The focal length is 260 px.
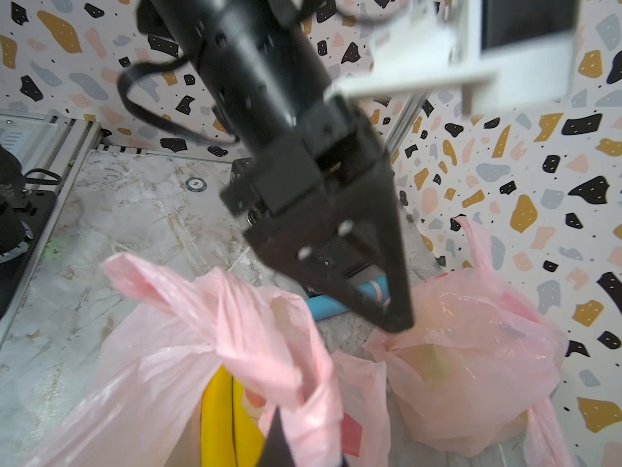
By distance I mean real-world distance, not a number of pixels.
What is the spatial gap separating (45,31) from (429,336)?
0.746 meters

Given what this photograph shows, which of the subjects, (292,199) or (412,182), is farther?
(412,182)

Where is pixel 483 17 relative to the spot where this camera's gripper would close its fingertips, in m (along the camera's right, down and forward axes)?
(0.059, -0.115, -0.009)

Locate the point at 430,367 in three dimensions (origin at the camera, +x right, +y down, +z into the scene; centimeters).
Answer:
(14.1, 14.8, 31.7)

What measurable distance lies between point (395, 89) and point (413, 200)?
2.208 ft

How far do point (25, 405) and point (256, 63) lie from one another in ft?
1.265

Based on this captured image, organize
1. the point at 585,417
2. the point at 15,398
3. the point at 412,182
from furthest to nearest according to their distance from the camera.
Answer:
the point at 412,182 > the point at 585,417 > the point at 15,398

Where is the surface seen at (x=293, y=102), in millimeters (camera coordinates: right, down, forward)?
(-8, -53, 112)

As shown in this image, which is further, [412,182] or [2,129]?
[412,182]

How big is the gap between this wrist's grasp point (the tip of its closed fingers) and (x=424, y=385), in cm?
28.3

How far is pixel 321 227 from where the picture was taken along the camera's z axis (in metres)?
0.108

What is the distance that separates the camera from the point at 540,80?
0.302 feet

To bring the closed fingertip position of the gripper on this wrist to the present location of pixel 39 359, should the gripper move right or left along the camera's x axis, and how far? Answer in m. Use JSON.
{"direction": "left", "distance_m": 0.303}

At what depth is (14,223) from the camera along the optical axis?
320 mm

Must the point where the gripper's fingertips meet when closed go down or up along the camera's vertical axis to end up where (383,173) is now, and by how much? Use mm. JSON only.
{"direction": "up", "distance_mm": 71}

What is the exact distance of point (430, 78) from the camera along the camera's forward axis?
9.3 centimetres

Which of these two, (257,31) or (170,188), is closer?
(257,31)

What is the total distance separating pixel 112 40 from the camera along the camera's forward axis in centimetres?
46.0

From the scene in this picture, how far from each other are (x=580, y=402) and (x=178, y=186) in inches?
29.75

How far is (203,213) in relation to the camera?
0.485 m

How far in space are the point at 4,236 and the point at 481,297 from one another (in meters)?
0.600

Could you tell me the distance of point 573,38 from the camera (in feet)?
0.286

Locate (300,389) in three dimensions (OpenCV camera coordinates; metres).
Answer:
(-0.003, 0.044, 0.079)

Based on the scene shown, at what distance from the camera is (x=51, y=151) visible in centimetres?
45.7

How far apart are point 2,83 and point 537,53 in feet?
2.518

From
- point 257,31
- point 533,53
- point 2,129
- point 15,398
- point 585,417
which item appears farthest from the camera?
point 2,129

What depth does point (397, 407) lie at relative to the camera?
38.1 cm
